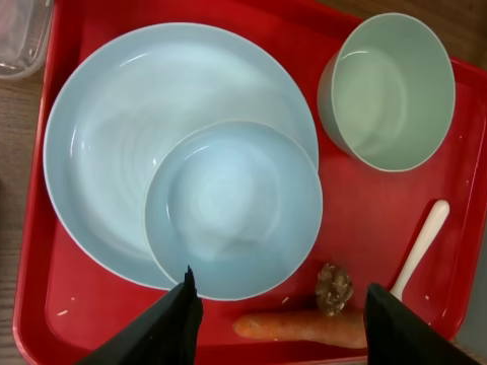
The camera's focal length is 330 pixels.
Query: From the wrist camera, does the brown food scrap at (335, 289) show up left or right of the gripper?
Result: Right
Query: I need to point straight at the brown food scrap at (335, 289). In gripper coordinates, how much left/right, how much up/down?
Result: Right by 0.047 m, down by 0.138 m
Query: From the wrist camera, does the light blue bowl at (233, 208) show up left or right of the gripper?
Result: Left
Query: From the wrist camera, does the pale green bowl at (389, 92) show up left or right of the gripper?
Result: Right
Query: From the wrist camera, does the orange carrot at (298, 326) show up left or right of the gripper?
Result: Right
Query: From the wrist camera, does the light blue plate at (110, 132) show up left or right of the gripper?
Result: Left
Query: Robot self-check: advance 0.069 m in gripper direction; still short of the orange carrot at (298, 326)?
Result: Yes
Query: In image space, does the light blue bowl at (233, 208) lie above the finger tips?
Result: Yes
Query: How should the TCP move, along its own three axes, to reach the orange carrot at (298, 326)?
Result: Right by 0.014 m, down by 0.160 m, forward by 0.126 m
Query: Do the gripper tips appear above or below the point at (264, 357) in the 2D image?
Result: Above
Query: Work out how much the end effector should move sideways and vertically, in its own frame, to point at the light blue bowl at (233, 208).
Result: Left by 0.038 m, down by 0.061 m
